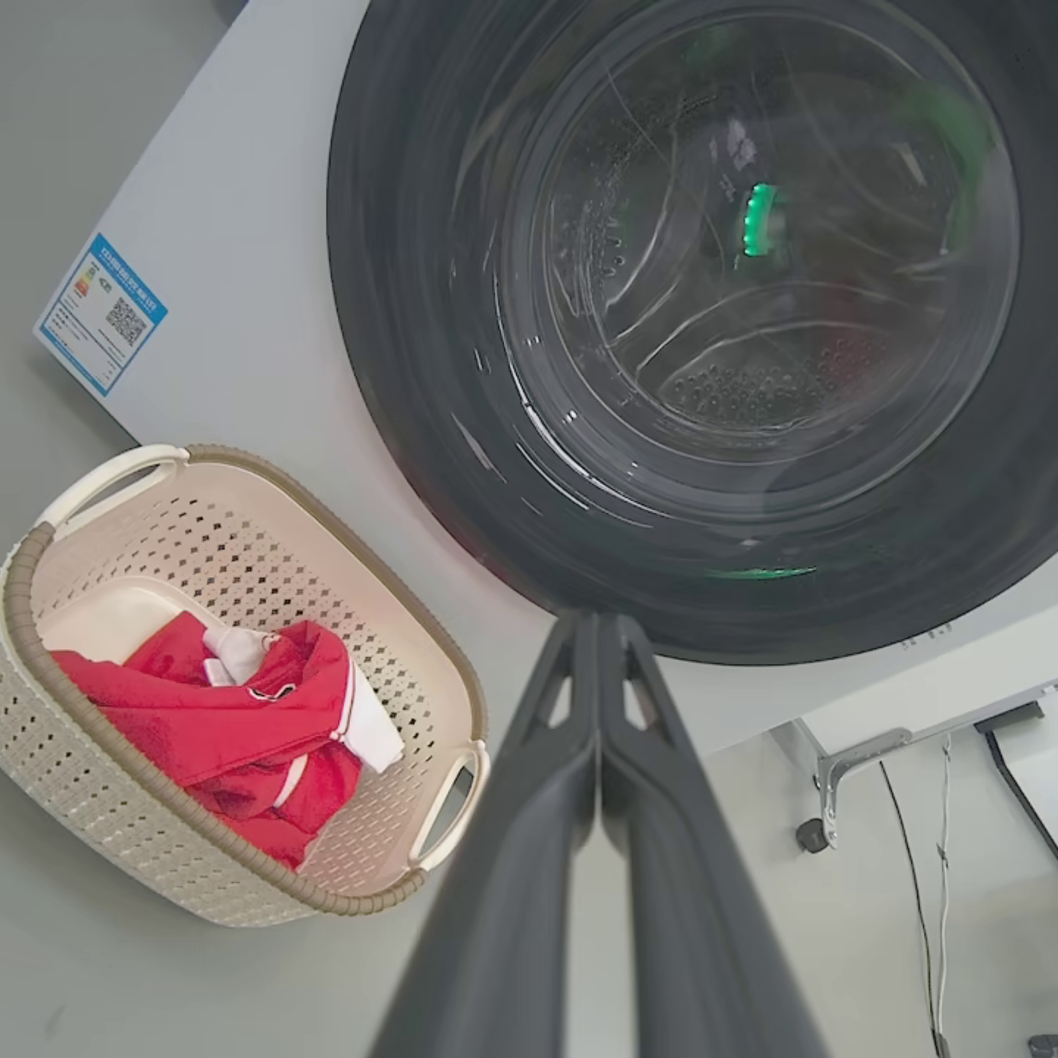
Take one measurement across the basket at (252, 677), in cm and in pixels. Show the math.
Actual size: about 23.6 cm
Opposite edges: (98, 849), (367, 549)
Size in the image = sqrt((367 - 98)^2 + (849 - 549)^2) = 403 px
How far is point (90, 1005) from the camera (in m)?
0.37
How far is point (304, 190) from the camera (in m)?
0.43
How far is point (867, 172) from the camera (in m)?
0.38
